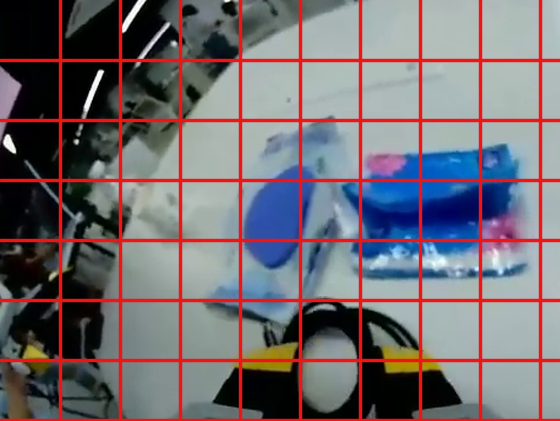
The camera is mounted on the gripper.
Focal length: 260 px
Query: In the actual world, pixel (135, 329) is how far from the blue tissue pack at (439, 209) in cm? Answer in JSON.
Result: {"value_cm": 46.8}
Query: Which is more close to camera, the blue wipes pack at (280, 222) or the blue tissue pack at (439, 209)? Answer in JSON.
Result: {"value": "blue tissue pack"}
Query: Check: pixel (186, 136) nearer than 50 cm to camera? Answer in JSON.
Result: {"value": false}
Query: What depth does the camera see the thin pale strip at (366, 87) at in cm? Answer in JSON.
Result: {"value_cm": 30.3}
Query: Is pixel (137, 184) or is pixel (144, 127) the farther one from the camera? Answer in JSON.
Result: {"value": "pixel (144, 127)"}
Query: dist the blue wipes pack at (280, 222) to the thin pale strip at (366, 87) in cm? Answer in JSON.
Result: {"value_cm": 21.3}
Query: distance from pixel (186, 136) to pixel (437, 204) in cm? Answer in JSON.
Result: {"value_cm": 67.4}
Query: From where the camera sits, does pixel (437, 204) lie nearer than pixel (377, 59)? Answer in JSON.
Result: {"value": true}
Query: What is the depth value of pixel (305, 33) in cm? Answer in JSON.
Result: {"value_cm": 62.7}
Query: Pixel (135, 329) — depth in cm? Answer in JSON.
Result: {"value_cm": 36.4}
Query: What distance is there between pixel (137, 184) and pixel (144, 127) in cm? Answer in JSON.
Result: {"value_cm": 481.3}
